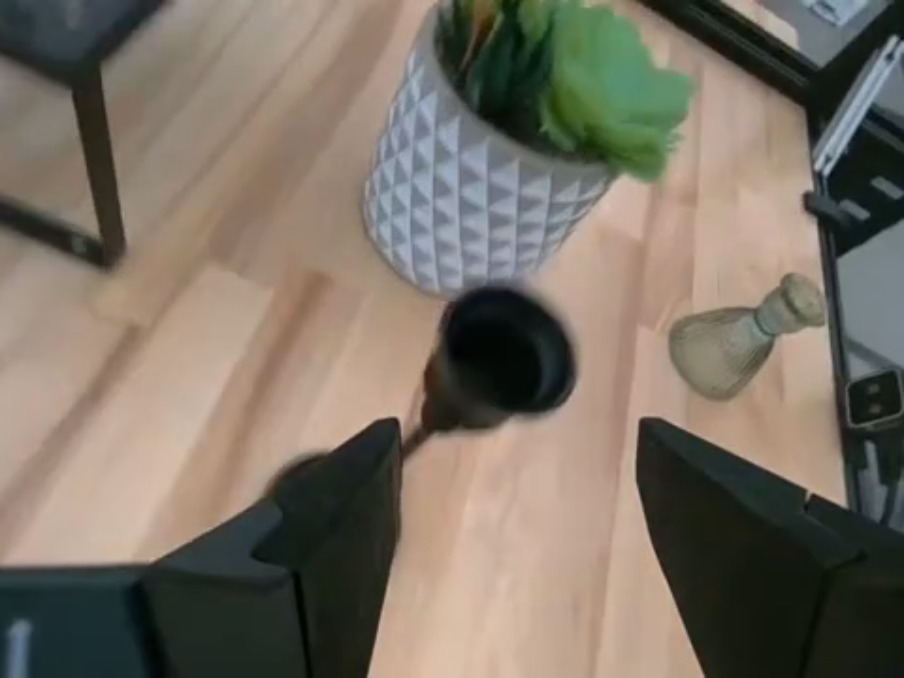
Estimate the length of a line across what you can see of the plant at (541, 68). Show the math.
Real span ≈ 12.6 cm
Edge pixels: (438, 39), (686, 111)
Span in the image = √((686 - 438)² + (111 - 39)²) = 258 px
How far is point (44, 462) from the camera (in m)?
0.26
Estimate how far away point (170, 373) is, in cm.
29.8
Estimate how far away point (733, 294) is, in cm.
50.8
